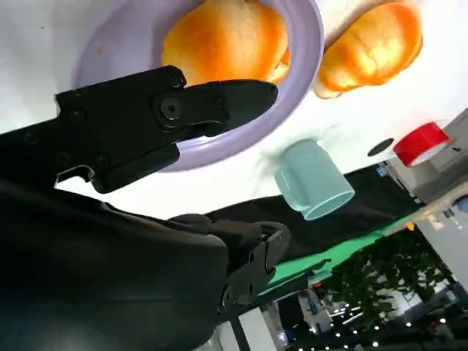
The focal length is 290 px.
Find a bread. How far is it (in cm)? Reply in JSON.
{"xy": [223, 40], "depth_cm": 16.8}
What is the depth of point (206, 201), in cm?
46.0
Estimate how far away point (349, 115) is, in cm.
40.5
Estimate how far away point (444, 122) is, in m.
0.611
